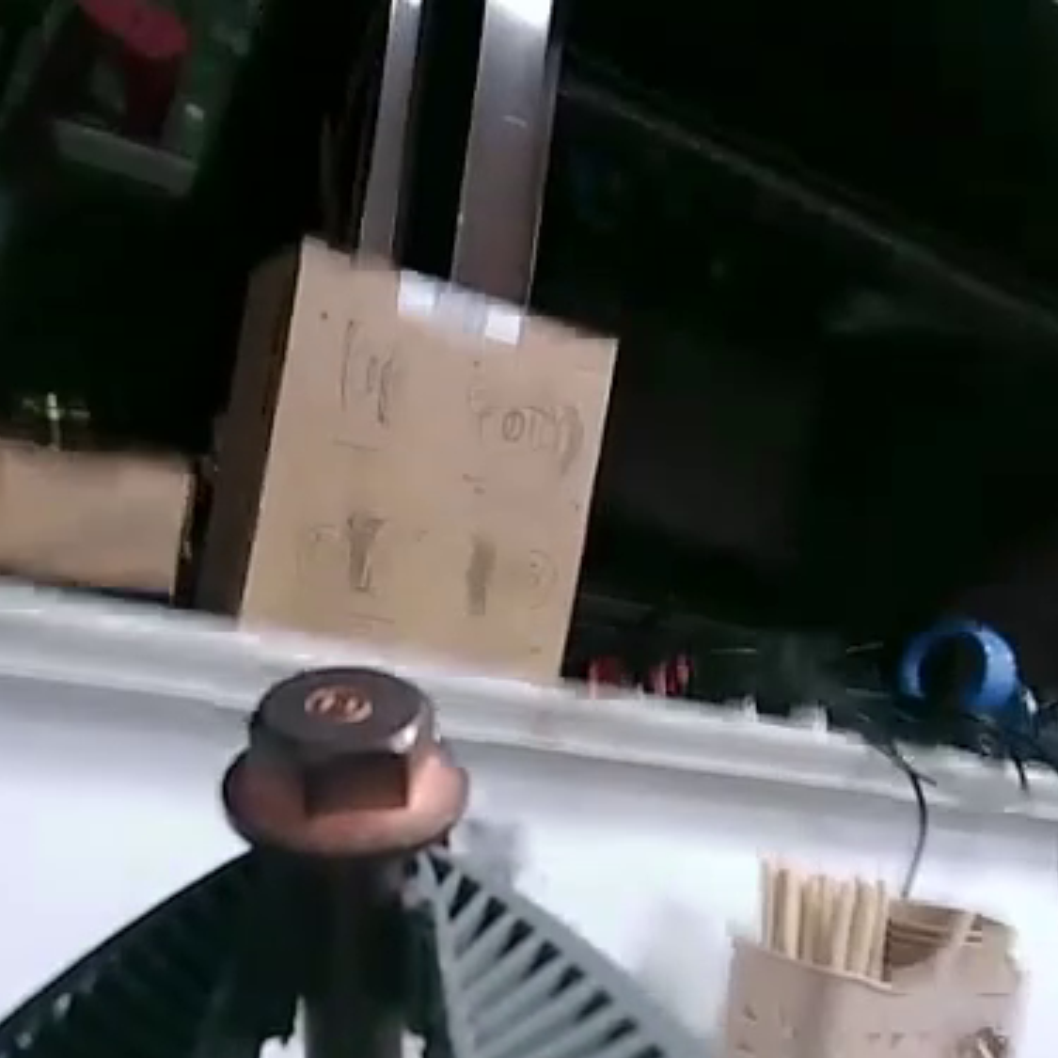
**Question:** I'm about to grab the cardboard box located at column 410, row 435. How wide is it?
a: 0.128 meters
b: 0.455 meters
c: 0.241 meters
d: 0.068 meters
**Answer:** c: 0.241 meters

